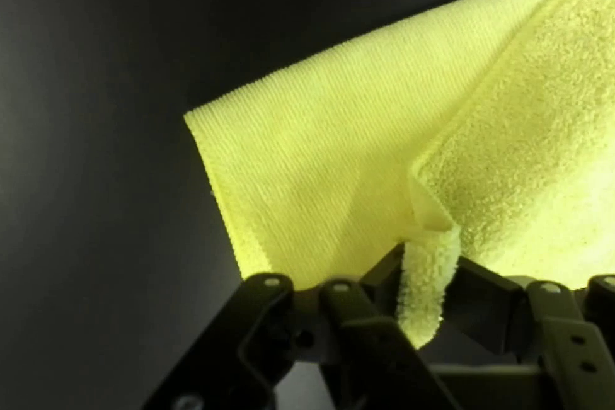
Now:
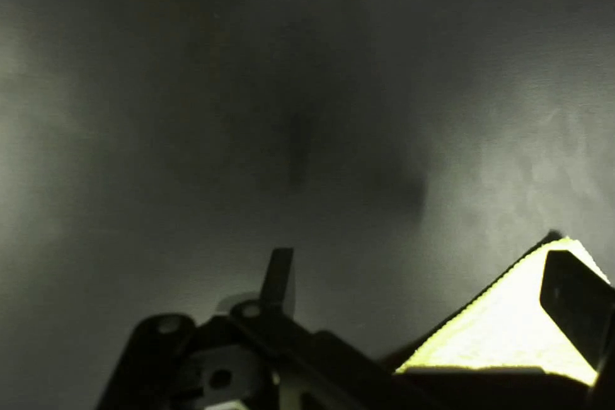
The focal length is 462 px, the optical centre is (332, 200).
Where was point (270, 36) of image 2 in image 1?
out of view
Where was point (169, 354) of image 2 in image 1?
on the gripper
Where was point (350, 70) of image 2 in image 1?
out of view
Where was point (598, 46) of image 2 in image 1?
out of view
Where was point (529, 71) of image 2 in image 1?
out of view
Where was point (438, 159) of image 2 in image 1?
out of view
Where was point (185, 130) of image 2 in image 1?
out of view
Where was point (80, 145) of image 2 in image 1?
out of view
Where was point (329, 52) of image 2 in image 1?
out of view
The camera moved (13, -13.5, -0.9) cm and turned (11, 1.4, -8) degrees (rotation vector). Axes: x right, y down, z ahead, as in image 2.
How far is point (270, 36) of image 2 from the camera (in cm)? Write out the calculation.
Match in image 1: out of view, so can't triangulate
Estimated depth ~ 18.5 cm
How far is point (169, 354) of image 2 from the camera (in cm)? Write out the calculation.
Match in image 1: it moves with the camera, so can't triangulate
Estimated depth ~ 9.7 cm
